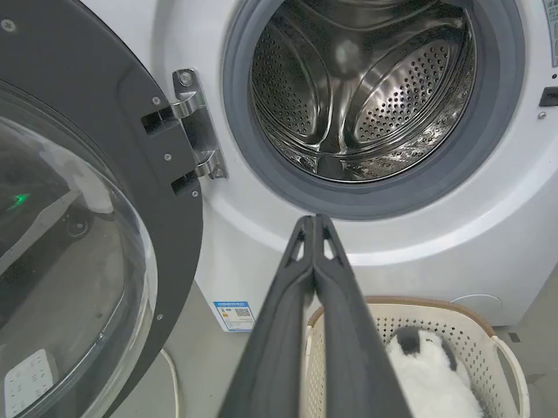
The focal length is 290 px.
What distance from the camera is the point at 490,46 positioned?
10.62 inches

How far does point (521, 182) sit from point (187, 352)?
69.7cm

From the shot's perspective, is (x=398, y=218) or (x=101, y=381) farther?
(x=398, y=218)

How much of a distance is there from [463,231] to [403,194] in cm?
10.8

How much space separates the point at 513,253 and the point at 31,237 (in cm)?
58.7

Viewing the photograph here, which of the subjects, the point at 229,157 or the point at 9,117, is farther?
the point at 229,157

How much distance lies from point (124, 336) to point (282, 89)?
59.2cm

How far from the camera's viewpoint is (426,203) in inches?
15.18

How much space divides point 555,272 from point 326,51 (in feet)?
2.47

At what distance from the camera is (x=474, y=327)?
0.42m

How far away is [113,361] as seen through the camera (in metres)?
0.27

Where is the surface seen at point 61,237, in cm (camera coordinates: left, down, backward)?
(19.9, 2.6, -27.9)

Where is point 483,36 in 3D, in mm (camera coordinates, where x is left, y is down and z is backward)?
(-220, -188, -272)

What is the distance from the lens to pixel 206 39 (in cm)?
30.4

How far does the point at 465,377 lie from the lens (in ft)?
1.42

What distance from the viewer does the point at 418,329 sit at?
47.0 cm

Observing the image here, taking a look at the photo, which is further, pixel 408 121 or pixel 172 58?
pixel 408 121

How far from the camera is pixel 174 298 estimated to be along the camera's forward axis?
1.217ft

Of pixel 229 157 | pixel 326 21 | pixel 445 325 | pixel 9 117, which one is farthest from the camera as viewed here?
pixel 326 21

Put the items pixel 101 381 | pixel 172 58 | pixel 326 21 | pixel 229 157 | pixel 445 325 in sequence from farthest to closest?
pixel 326 21 > pixel 445 325 > pixel 229 157 > pixel 172 58 > pixel 101 381

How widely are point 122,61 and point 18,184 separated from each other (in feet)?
0.43

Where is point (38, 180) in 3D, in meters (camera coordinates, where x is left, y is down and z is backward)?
(0.193, -0.023, -0.244)

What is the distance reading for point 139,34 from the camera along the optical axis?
293 mm
